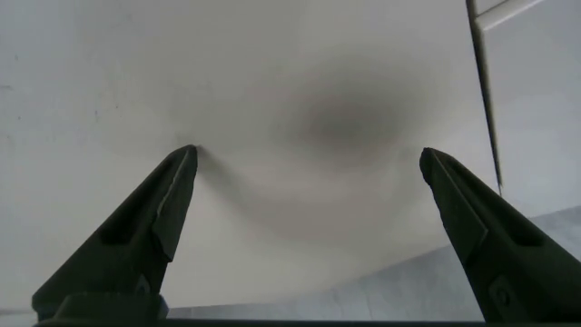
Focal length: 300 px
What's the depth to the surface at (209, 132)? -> ~13.9 cm
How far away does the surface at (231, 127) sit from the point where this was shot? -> ~13.9 cm
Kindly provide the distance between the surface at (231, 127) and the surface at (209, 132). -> ~1.0 cm
